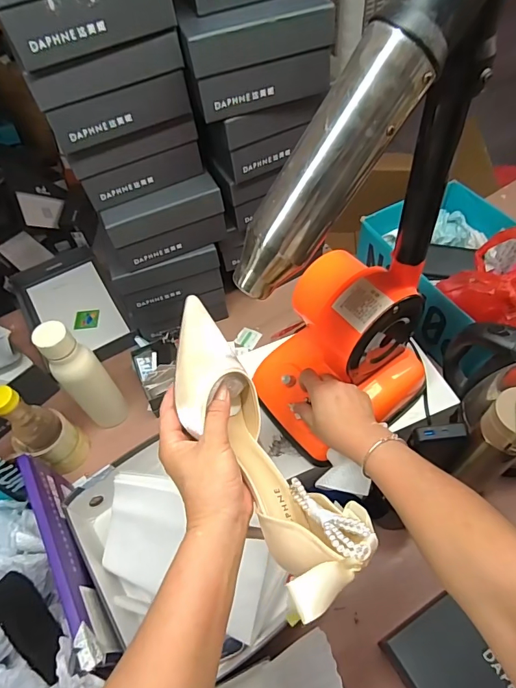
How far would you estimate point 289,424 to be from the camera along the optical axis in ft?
1.95

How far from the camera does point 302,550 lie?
1.008 ft

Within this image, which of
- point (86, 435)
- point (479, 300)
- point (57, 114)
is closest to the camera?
point (57, 114)

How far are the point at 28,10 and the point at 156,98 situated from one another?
0.504 ft

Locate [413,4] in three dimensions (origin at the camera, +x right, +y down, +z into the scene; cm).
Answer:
(9.3, -19.9, 26.8)

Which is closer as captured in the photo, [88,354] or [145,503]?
[145,503]

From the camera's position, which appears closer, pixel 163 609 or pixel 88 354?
pixel 163 609

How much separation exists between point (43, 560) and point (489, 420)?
55.9 centimetres

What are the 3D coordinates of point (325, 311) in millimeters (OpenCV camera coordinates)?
(81, -36, 508)

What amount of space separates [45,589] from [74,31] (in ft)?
2.07

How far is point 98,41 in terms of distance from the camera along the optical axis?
0.51m

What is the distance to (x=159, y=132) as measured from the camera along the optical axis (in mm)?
621

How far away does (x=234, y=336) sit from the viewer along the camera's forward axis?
880 mm

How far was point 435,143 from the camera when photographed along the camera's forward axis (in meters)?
0.37

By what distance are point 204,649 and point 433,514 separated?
211 mm

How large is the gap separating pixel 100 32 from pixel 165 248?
28.4 centimetres

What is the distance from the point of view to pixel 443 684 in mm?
425

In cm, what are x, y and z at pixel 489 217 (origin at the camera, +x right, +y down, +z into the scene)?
(43.6, -23.2, 80.5)

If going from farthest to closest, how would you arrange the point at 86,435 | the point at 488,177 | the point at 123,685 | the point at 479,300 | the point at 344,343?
the point at 488,177 > the point at 86,435 > the point at 479,300 > the point at 344,343 > the point at 123,685

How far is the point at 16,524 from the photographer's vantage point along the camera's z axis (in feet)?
1.92

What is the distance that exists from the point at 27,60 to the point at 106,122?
0.10 meters

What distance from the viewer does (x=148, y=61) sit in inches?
21.54

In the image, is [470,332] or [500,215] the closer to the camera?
[470,332]
